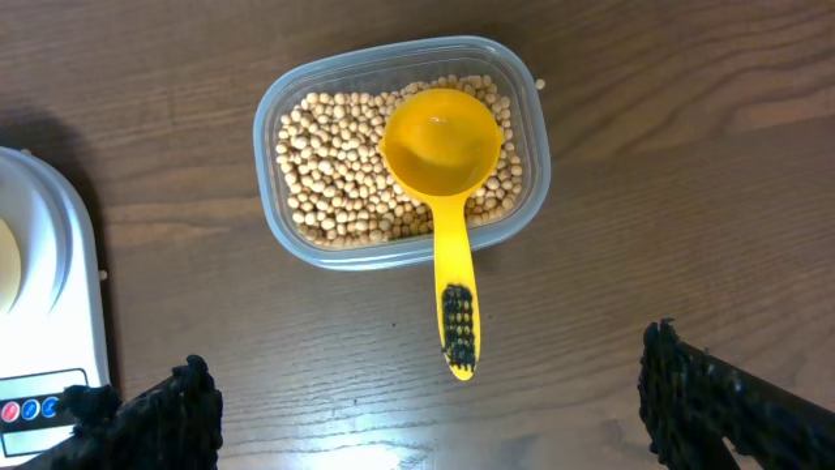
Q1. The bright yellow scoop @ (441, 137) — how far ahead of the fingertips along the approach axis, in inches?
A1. 7.0 in.

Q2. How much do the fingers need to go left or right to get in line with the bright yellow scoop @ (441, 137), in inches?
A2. Right 0.6 in.

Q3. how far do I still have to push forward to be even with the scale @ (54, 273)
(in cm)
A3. 16.6 cm.

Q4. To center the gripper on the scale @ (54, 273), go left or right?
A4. Left.

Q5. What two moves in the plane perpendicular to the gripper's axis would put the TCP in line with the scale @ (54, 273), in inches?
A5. Left 9.3 in / down 2.7 in.

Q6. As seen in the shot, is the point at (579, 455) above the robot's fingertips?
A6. No.

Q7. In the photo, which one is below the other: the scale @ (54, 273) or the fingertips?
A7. The fingertips.

